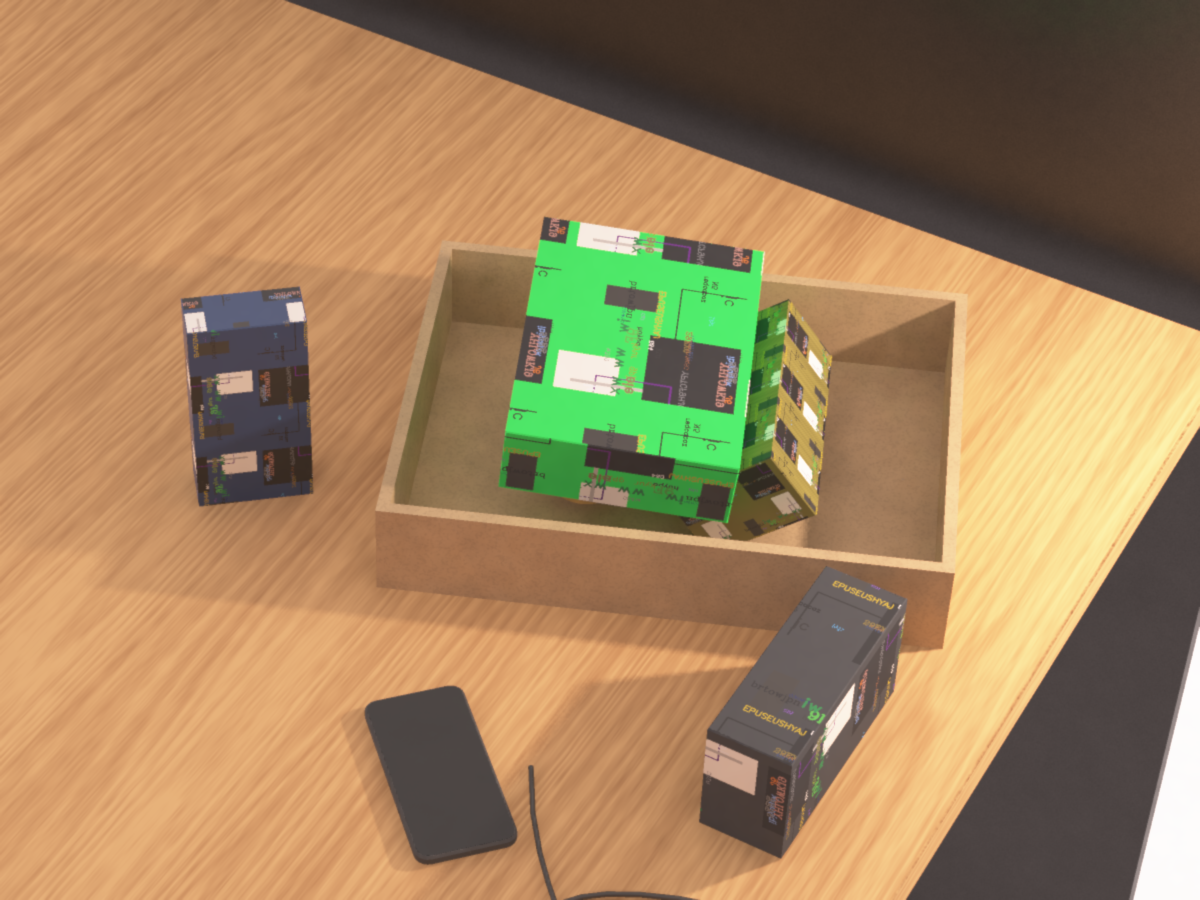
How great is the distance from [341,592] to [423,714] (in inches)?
5.39

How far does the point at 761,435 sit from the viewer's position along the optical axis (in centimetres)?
216.2

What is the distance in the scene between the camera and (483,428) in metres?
2.30

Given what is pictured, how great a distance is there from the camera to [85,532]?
220.8cm

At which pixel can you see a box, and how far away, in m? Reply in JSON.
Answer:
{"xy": [801, 711], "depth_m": 1.980}

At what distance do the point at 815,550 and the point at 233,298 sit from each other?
1.445ft

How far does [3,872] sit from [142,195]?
70.3cm

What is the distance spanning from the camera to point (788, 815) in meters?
1.98

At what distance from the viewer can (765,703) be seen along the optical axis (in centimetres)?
198.4

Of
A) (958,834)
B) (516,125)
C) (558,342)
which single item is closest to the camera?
(558,342)

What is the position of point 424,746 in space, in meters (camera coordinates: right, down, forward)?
(-0.117, 0.198, 2.059)

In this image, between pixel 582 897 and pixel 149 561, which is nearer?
pixel 582 897

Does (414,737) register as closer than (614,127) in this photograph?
Yes

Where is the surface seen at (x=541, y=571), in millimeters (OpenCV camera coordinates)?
(-41, 85, 2148)

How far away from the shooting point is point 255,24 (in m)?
2.67

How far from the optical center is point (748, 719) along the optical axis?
1974 mm

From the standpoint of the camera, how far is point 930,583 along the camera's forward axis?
211.2cm

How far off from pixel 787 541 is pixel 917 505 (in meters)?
0.10
